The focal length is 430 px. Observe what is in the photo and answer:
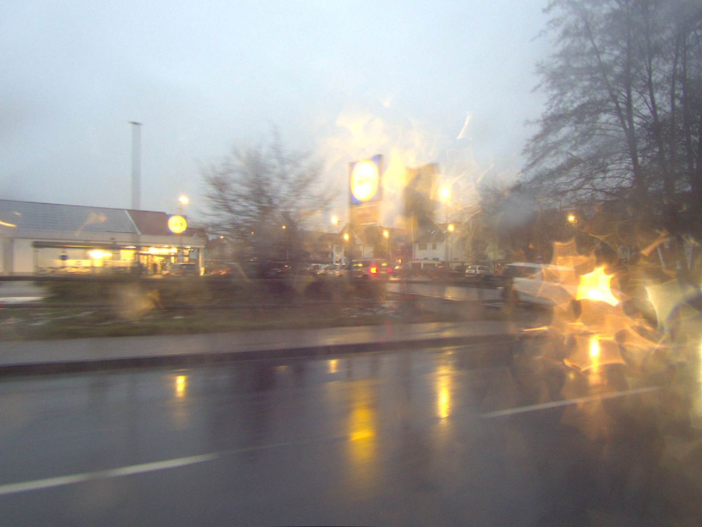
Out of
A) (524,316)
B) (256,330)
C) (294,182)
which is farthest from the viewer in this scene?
(294,182)

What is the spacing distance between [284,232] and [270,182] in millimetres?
2129

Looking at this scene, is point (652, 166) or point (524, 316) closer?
point (524, 316)

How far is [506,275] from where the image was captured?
14.7 metres

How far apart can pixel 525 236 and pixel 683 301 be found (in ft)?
29.4

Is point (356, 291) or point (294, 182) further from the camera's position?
point (356, 291)

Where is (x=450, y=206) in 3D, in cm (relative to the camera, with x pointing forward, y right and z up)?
(2857, 642, 359)

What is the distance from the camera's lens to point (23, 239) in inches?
1438

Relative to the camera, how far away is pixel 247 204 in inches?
693

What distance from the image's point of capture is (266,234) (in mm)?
16047

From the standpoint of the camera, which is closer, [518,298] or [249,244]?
[518,298]

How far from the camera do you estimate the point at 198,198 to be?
1729 cm

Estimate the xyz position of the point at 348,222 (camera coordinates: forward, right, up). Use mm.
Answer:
(20563, -168, 1871)

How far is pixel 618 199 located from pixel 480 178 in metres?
9.03

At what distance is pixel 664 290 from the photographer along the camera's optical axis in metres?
22.9

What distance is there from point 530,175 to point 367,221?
11.5 meters

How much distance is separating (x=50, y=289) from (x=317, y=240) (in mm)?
9156

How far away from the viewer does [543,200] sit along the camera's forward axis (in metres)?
24.1

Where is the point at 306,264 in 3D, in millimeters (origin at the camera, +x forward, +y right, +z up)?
(17174, -1811, -33)

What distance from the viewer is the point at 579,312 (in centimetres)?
1469

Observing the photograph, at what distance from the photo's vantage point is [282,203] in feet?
52.3

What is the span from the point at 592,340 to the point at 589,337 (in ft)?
0.44

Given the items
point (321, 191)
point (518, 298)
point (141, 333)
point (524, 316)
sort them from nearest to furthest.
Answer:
point (141, 333), point (524, 316), point (518, 298), point (321, 191)
